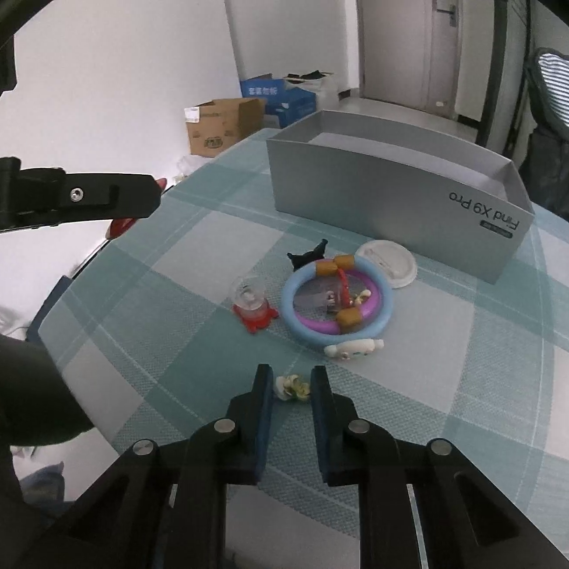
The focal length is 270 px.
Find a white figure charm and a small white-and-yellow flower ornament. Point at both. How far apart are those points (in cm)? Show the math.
White figure charm: pixel (353, 349), depth: about 12.2 cm
Small white-and-yellow flower ornament: pixel (292, 388), depth: about 12.1 cm
Gap across the image: about 3.3 cm
Depth gap = 12.2 - 12.1 = 0.1 cm
Straight-line distance = sqrt(gap across the image^2 + depth gap^2) = sqrt(3.3^2 + 0.1^2) = 3.3 cm
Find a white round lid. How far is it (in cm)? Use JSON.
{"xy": [388, 263], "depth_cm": 16.6}
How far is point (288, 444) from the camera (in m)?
0.112
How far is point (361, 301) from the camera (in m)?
0.139
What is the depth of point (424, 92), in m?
1.519
